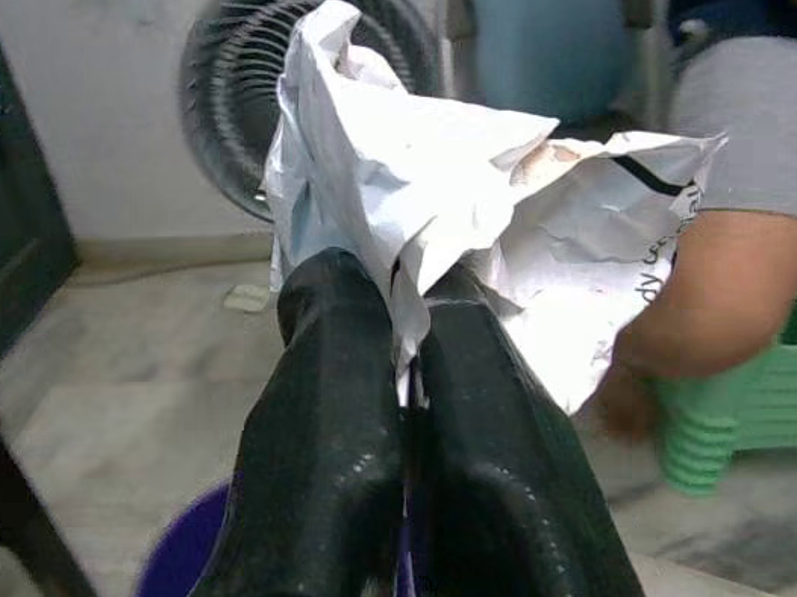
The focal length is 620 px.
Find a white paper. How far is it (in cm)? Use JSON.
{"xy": [382, 173], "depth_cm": 7.4}
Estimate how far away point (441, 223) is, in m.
0.072
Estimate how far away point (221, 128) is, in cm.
61.6
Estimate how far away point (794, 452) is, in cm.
97.9
